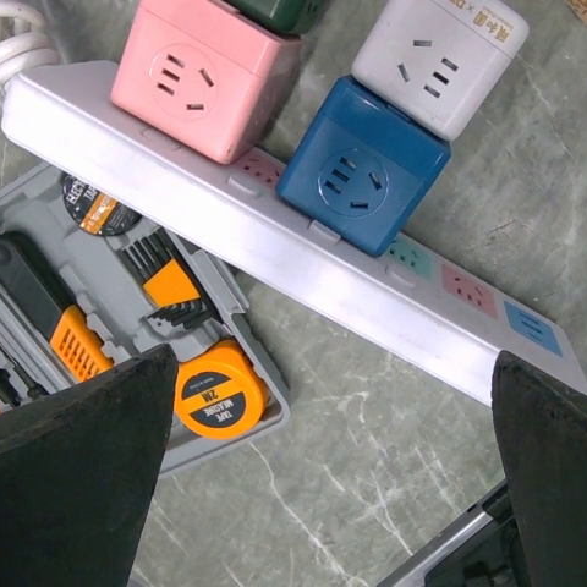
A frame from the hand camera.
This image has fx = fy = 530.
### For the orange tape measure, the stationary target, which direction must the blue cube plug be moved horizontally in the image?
Left.

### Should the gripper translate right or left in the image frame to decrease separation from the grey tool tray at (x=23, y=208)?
Left.

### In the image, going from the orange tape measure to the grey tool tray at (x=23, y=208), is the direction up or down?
Up.

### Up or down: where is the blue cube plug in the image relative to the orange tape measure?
Up.

